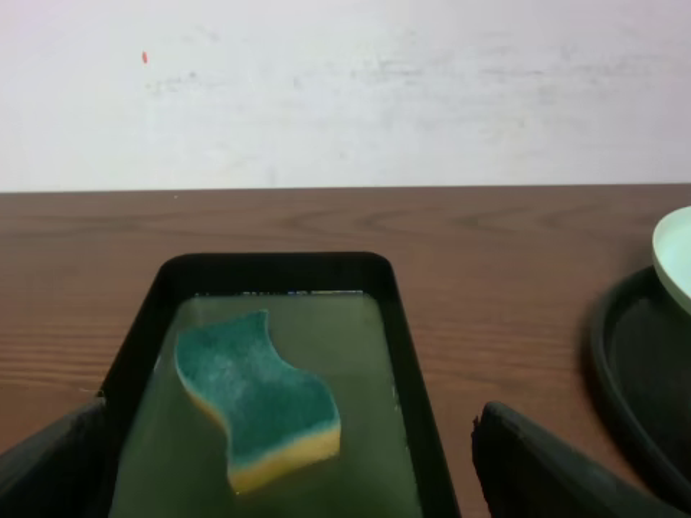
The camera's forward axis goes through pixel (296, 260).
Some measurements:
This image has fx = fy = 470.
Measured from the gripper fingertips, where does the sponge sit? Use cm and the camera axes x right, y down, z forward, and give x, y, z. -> (-1.6, 4.8, 17.5)
